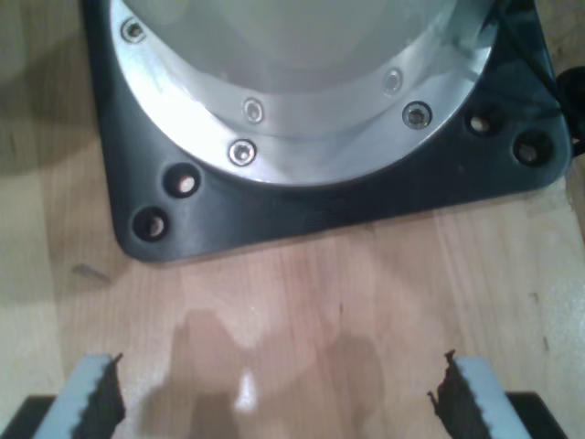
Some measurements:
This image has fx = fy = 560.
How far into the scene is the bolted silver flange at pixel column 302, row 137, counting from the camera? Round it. 17 cm
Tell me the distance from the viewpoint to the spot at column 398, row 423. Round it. 17 cm
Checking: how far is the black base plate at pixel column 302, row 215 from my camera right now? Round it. 18 cm
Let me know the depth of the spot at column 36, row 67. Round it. 20 cm
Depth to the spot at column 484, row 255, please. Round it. 17 cm
